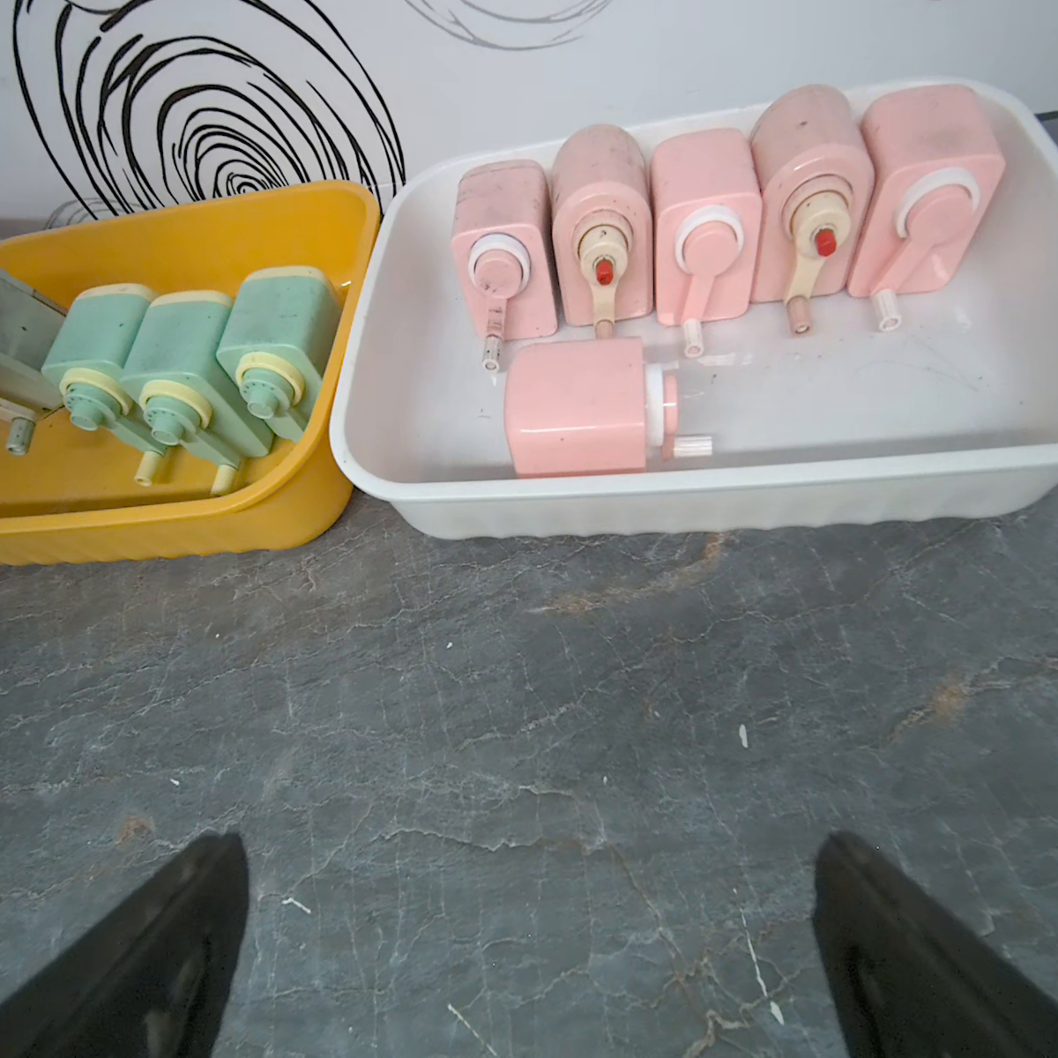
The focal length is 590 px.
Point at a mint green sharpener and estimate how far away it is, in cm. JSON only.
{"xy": [283, 321], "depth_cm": 32.3}
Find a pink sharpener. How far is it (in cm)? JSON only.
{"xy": [929, 137], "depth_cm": 29.1}
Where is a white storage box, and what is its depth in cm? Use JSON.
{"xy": [929, 420], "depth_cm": 30.7}
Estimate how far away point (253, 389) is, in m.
0.325
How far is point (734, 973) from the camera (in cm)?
21.9
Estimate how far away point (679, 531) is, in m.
0.292
